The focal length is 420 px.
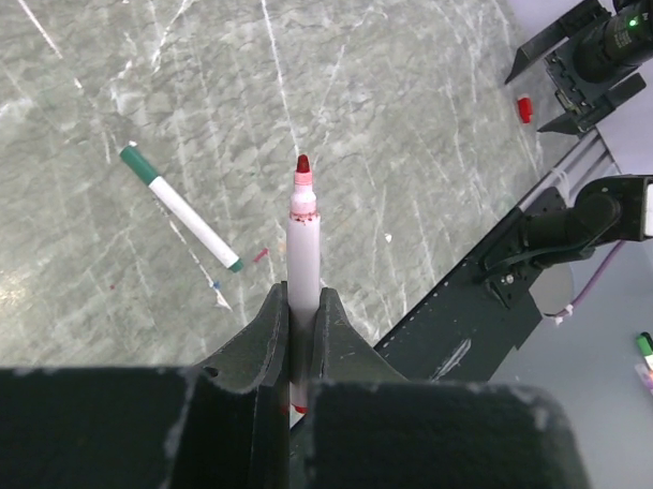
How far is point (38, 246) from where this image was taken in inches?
10.88

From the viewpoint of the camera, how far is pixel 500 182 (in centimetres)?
53.0

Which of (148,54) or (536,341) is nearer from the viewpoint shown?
(148,54)

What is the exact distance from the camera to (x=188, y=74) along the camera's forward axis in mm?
350

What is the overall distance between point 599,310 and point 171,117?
60.0 centimetres

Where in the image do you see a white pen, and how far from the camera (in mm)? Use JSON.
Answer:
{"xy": [302, 245], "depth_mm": 109}

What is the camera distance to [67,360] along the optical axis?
273mm

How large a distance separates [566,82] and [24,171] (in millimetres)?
535

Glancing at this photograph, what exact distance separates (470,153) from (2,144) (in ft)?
1.499

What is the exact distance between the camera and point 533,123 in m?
0.592

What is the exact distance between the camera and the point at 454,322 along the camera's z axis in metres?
0.442

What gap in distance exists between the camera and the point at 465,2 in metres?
0.566

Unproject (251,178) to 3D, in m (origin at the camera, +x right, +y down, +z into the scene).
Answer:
(-0.064, -0.057, 0.361)

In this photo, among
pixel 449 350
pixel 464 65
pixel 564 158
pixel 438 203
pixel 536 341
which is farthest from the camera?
pixel 564 158

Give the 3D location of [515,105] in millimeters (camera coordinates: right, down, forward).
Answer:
(261, -192, 577)

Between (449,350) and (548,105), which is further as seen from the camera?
(548,105)

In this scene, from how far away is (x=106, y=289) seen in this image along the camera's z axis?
292 millimetres

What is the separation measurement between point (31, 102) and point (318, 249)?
288 mm
